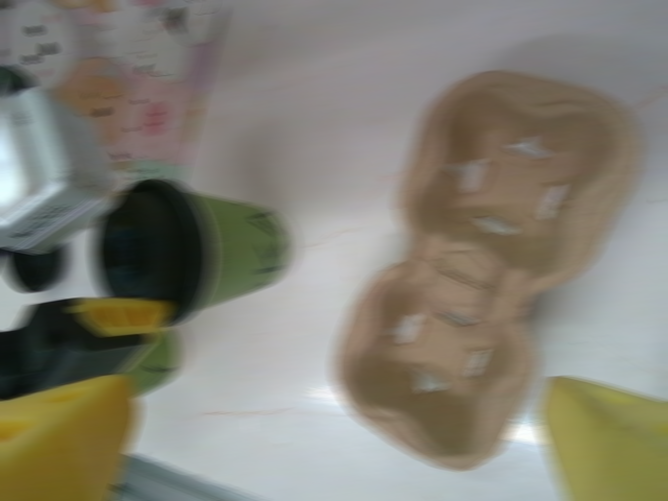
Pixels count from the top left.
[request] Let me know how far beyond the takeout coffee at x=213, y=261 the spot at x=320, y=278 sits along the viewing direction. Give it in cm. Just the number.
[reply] 8.0
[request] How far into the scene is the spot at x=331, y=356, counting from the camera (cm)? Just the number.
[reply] 31.1
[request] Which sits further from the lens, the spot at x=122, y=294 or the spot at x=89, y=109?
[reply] spot at x=89, y=109
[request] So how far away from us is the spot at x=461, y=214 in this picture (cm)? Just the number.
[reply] 25.7
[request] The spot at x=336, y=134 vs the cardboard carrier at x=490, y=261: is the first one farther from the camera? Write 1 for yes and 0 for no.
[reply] 1
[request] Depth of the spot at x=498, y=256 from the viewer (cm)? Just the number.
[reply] 21.8
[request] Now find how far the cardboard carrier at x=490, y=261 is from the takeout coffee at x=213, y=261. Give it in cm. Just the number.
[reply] 15.2
